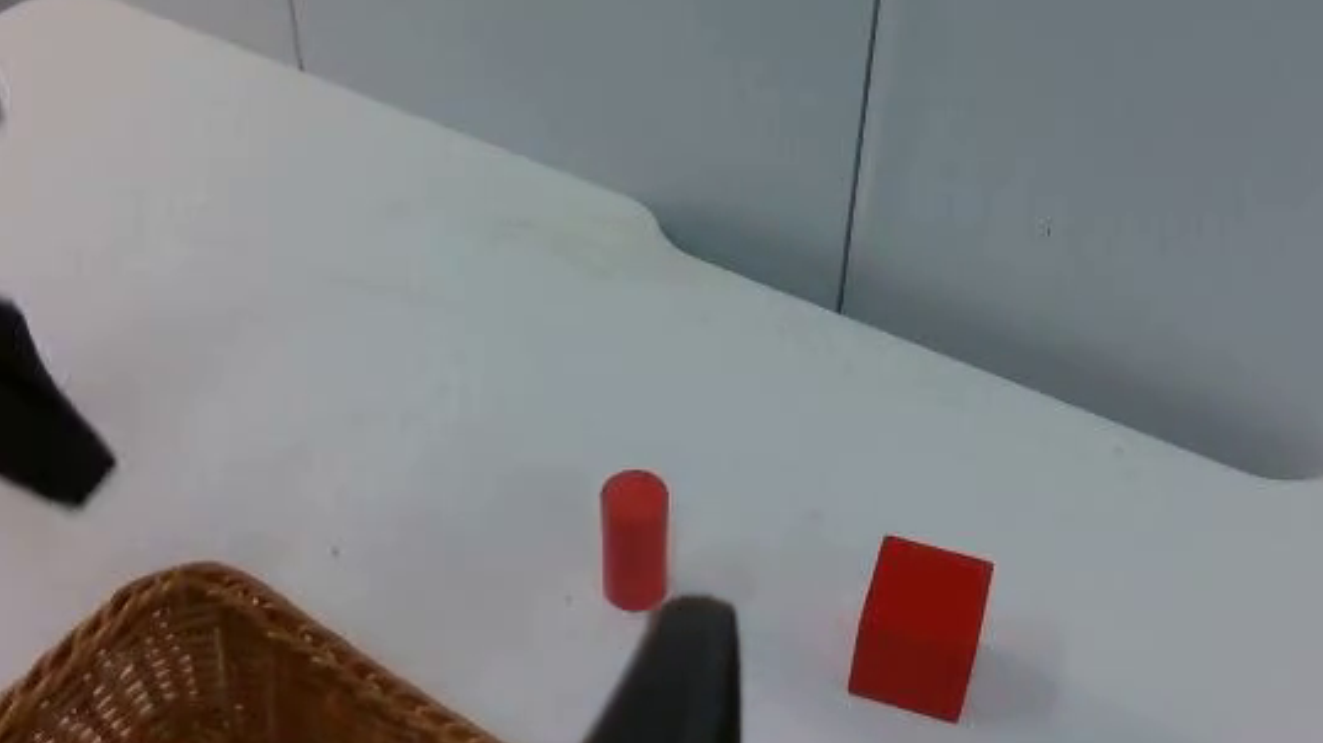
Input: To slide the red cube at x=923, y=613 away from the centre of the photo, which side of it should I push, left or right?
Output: left
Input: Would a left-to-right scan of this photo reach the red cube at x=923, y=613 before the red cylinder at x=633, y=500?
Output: no
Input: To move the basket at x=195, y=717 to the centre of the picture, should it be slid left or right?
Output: right
